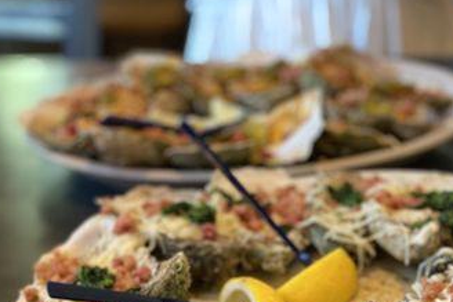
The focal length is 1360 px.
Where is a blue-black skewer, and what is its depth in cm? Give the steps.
Location: (243, 190)
Edge pixels: (181, 123), (310, 264)
Apparent span = sqrt((310 - 181)**2 + (264 - 123)**2) = 191 px
Actual span ~ 11.5 cm
Distance = focal length * actual span / apparent span = 1360 * 11.5 / 191 = 81.9 cm
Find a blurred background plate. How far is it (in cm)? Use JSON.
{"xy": [387, 155], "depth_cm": 97.8}
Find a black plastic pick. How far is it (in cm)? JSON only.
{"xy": [141, 301], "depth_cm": 70.7}
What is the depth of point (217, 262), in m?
0.80
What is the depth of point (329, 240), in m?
0.81
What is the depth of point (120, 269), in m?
0.77
